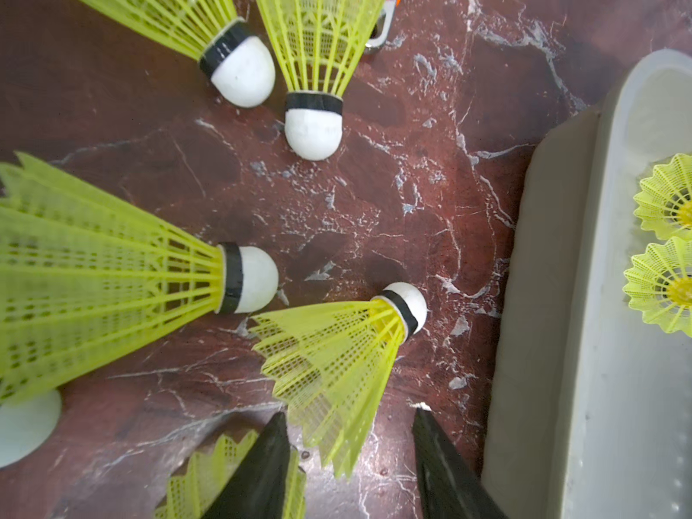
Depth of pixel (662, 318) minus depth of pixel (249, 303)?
Approx. 10.3 centimeters.

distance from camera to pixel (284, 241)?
Approx. 14.1 centimeters.

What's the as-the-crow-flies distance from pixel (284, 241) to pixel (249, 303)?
Approx. 3.7 centimeters.

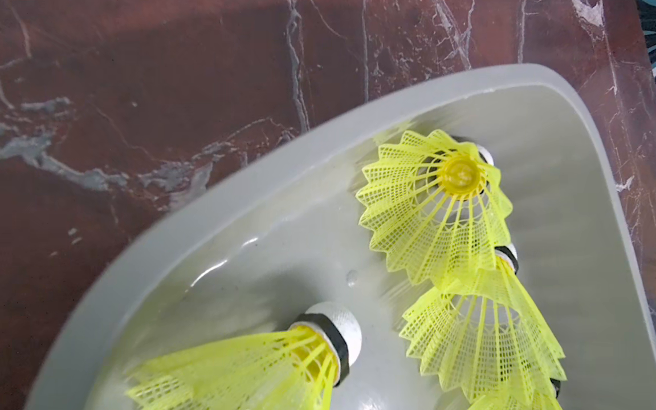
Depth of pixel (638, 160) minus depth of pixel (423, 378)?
Approx. 21.4 centimeters.

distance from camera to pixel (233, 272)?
Approx. 14.0 centimeters.

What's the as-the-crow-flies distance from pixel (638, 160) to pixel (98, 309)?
Approx. 49.2 centimeters.

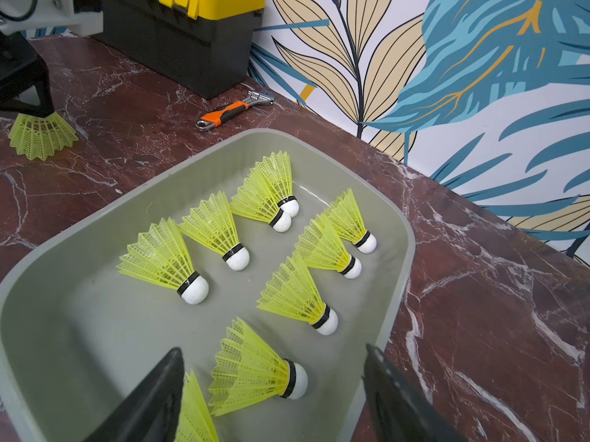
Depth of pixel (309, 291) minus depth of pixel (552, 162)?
Approx. -20.7 centimeters.

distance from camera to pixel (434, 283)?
Approx. 35.7 centimeters.

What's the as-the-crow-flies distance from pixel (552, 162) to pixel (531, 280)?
Approx. 19.1 centimeters.

